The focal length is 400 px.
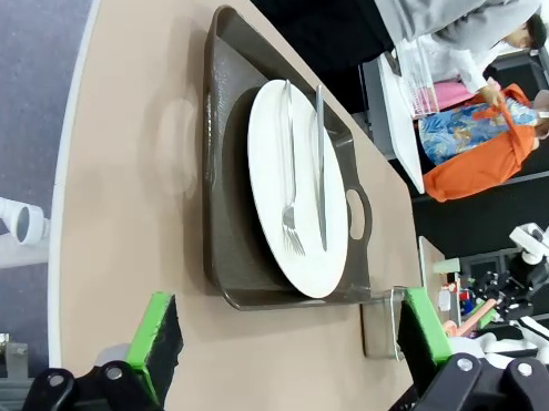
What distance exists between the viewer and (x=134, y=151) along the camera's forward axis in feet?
0.895

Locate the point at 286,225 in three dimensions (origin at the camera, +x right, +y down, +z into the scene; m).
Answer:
(0.013, 0.021, 0.423)

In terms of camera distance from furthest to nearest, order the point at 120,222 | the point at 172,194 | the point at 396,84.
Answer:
the point at 396,84, the point at 172,194, the point at 120,222

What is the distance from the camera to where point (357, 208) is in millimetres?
722

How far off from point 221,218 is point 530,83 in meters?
5.172

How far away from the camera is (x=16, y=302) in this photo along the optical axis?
912 mm

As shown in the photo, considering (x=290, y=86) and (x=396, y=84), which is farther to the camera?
(x=396, y=84)

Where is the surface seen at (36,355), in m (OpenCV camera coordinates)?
(-0.656, 0.417, 0.922)

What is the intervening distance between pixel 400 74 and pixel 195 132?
1.527 metres

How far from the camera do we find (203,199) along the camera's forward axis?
0.324 meters

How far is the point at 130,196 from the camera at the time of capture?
0.262m

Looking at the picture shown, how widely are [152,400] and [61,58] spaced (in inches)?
54.22

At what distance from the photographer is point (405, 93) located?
1709 mm

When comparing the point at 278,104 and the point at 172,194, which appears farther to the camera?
the point at 278,104

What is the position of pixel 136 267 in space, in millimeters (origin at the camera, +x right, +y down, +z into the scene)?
(-92, 42, 256)

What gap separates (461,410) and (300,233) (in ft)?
1.192

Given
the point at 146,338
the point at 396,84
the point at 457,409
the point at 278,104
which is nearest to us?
the point at 457,409

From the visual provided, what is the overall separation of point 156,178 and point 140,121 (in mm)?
45

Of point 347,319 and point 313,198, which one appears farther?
point 347,319

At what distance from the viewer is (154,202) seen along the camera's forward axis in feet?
0.927

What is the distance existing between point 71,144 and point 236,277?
18.3 cm

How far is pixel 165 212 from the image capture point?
29.1 centimetres

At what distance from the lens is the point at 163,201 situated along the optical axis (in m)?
0.291
